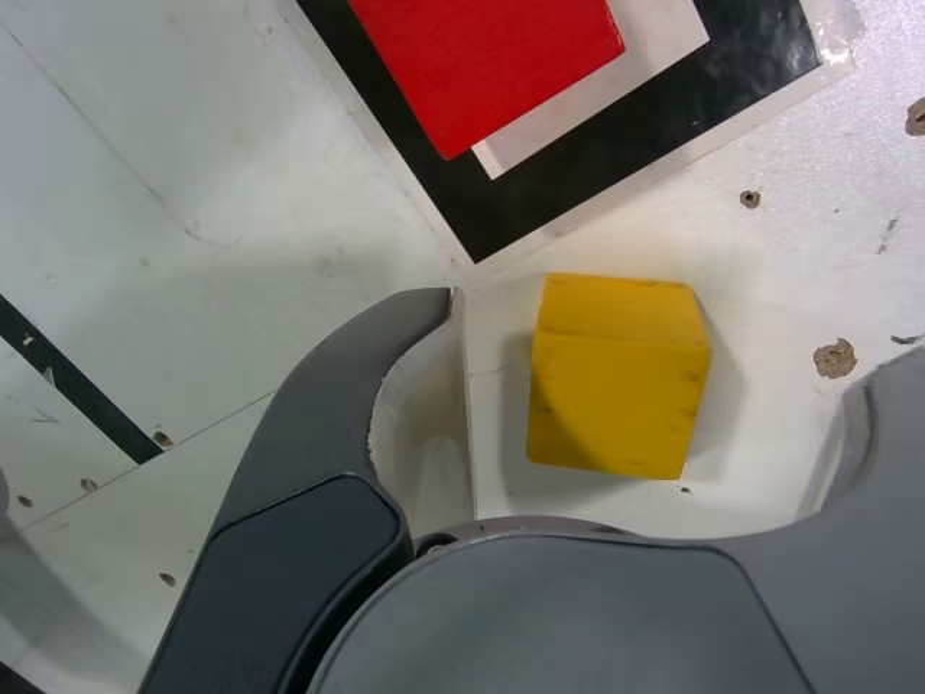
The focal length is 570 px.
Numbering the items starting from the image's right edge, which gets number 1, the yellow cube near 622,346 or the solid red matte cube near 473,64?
the yellow cube
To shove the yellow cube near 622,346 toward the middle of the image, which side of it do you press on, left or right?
right
